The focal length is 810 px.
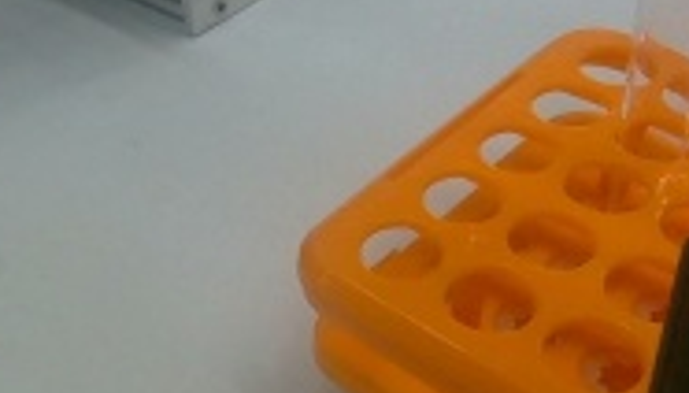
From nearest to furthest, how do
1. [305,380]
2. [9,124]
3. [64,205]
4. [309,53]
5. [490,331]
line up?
1. [490,331]
2. [305,380]
3. [64,205]
4. [9,124]
5. [309,53]

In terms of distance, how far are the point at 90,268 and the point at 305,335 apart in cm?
7.3

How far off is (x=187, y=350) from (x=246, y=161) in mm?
85

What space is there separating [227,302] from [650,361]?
118 mm

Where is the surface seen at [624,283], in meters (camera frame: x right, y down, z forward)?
(0.055, 0.018, 0.174)

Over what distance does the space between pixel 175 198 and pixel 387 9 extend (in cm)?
14.0

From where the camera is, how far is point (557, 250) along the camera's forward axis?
18.3 centimetres

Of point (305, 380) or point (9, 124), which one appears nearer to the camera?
point (305, 380)

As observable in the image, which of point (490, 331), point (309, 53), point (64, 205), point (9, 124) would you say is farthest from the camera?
point (309, 53)

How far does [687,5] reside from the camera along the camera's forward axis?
7.09 inches

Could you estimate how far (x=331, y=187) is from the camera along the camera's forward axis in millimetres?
273

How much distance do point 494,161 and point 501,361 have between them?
0.069 meters

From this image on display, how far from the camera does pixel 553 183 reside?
19.6 centimetres

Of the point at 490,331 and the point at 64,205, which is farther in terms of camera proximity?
the point at 64,205

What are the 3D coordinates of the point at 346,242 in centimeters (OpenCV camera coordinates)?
(0.0, 1.1, 18.4)

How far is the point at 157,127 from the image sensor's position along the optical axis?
30.2cm

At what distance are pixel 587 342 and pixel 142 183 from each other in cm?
16.6

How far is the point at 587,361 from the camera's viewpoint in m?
0.160

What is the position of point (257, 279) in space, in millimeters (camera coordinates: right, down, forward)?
(-26, 25, 241)

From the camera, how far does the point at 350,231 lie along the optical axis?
18.6 centimetres

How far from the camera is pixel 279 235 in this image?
0.256 m

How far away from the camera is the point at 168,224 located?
261 millimetres
